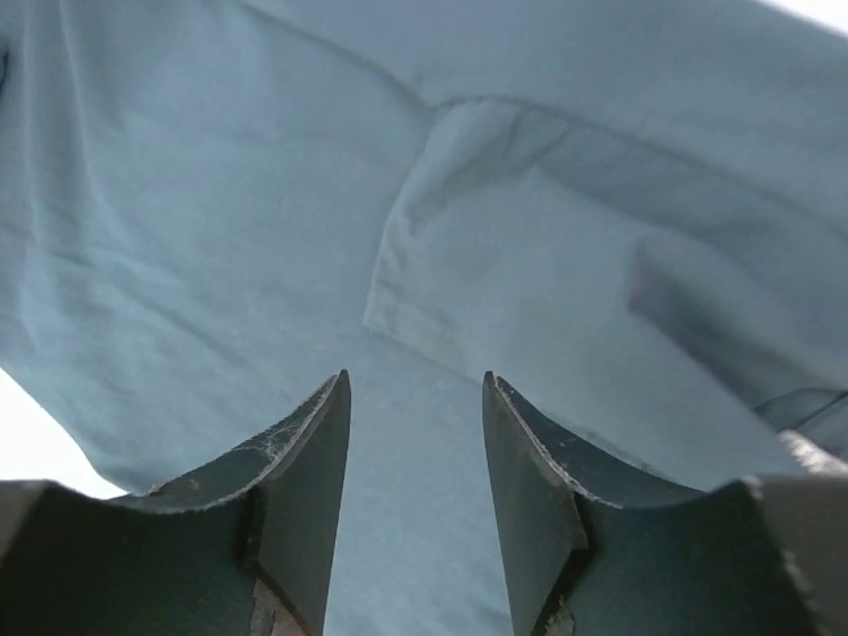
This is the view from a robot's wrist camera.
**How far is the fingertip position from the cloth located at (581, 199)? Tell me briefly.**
My estimate: 5.0 in.

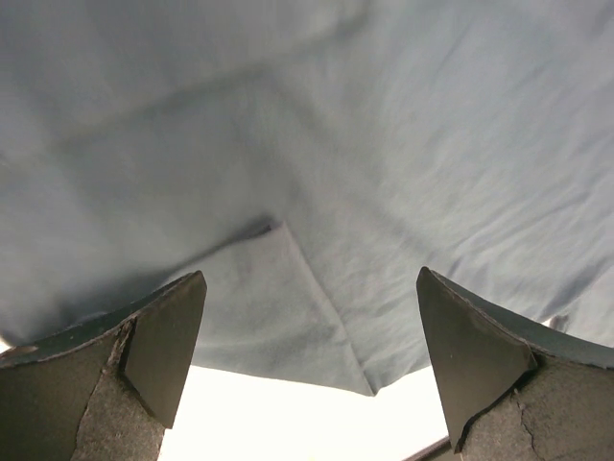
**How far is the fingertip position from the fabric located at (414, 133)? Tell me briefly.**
My estimate: 4.2 in.

